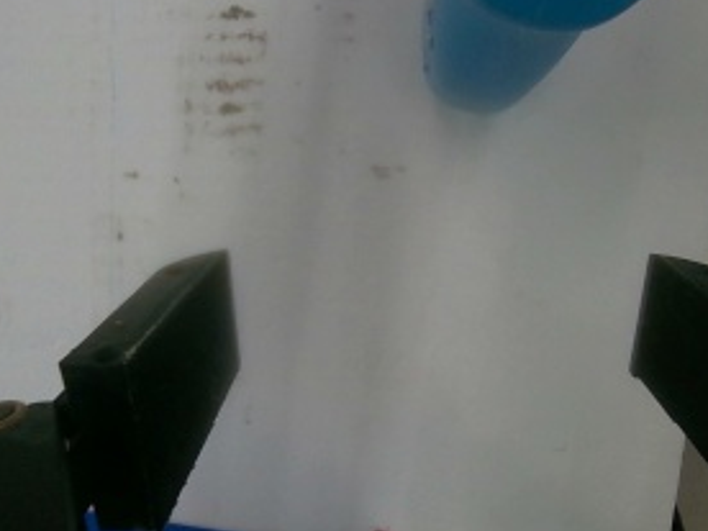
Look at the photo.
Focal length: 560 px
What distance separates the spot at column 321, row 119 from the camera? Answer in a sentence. The distance from the camera to the spot at column 321, row 119 is 0.272 meters.
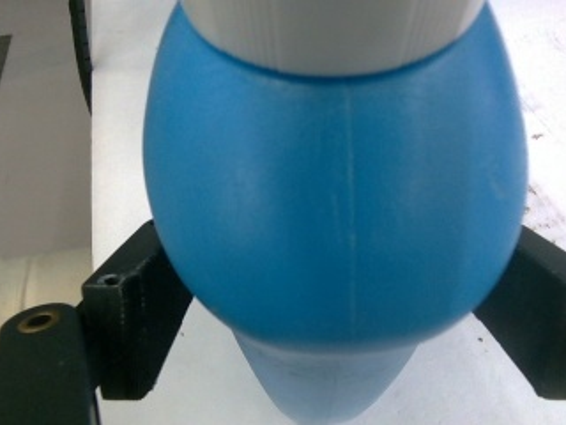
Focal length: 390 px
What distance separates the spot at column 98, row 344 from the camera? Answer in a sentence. The distance from the camera to the spot at column 98, row 344 is 0.071 meters.
